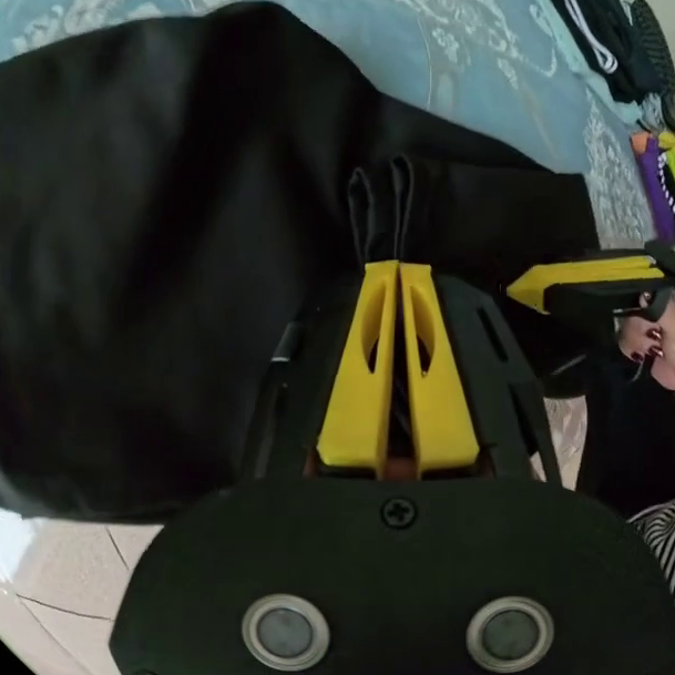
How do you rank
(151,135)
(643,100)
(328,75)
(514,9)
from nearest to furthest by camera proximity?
1. (151,135)
2. (328,75)
3. (514,9)
4. (643,100)

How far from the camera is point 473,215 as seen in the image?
10.64 inches

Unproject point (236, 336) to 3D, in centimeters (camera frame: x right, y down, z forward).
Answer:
(-6.8, 0.1, 20.7)

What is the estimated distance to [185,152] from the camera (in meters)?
0.169

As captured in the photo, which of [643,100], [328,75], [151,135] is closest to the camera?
[151,135]

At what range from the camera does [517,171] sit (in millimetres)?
289

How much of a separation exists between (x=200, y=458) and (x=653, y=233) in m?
1.114

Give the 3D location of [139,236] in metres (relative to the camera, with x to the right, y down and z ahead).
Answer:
(-0.125, -0.055, 0.168)

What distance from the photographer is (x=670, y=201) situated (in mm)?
487

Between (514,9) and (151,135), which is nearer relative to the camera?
(151,135)

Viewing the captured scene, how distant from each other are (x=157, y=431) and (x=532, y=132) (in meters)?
0.582

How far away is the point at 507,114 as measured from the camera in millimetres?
324

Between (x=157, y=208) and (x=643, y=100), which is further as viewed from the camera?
(x=643, y=100)

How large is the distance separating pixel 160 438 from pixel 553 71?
2.832ft

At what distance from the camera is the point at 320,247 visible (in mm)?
225

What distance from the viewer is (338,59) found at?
19.9cm

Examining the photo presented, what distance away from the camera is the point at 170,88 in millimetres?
146

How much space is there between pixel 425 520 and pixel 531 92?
24.48 inches

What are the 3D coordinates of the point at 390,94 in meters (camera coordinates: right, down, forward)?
(0.048, -0.258, 0.263)

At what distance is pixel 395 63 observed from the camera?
26.3cm

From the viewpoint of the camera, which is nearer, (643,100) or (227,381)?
(227,381)

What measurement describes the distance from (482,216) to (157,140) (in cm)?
29.1
